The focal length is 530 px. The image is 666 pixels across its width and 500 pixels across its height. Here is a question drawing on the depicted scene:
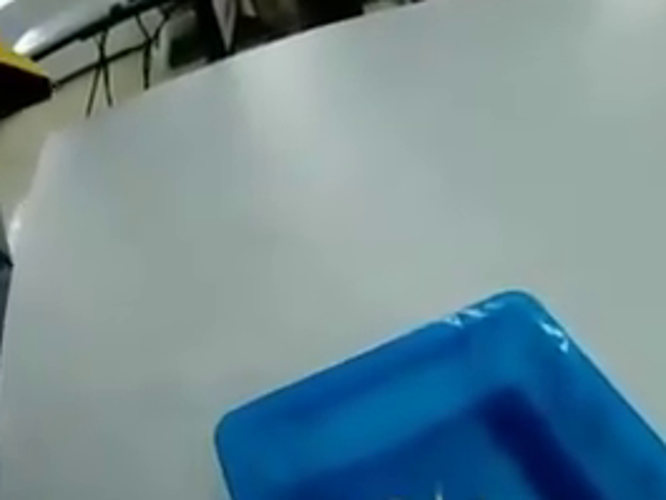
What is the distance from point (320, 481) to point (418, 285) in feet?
0.387

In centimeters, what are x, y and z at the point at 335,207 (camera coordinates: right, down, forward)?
(0.1, -2.7, 34.4)

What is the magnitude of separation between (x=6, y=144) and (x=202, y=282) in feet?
12.107

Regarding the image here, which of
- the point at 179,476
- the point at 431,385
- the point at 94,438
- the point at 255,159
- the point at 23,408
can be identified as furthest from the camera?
the point at 255,159

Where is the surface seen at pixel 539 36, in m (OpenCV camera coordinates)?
(0.221, -0.240, 0.522)

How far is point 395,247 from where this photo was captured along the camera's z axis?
0.986ft

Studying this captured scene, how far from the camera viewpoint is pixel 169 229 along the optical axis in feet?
1.206

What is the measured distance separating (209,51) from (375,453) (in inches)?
30.88

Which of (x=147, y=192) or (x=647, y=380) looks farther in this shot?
(x=147, y=192)

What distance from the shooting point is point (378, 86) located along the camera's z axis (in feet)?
1.587

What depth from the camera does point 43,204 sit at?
462 mm

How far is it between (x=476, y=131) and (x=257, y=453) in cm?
29.6

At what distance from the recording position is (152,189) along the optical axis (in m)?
0.421

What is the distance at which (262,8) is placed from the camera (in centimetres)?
265.9

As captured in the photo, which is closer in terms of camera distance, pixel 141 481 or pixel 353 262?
pixel 141 481

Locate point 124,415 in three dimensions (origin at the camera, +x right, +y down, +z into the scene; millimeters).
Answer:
(-109, 83, 248)

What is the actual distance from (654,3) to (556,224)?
0.555 m

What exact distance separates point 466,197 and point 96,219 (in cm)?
29.2

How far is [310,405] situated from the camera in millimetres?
175

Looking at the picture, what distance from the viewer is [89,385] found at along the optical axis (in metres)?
0.269

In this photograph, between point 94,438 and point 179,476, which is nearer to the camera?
point 179,476

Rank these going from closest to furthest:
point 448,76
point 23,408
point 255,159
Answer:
point 23,408 < point 255,159 < point 448,76

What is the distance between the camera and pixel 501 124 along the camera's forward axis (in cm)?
38.5
